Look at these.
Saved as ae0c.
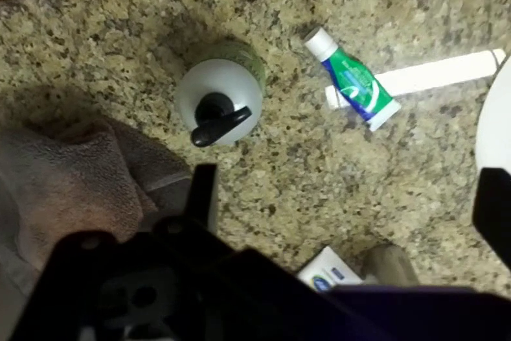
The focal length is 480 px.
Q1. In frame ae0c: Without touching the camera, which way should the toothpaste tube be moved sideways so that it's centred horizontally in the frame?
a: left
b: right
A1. a: left

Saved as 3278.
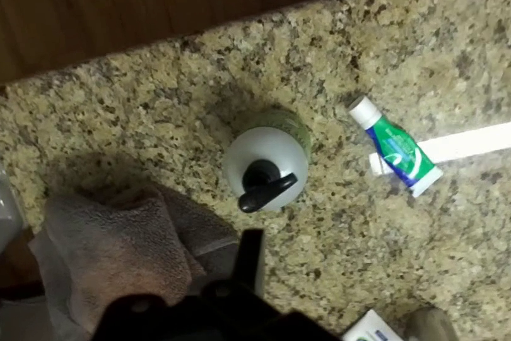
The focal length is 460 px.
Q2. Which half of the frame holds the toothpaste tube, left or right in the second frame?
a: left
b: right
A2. b: right

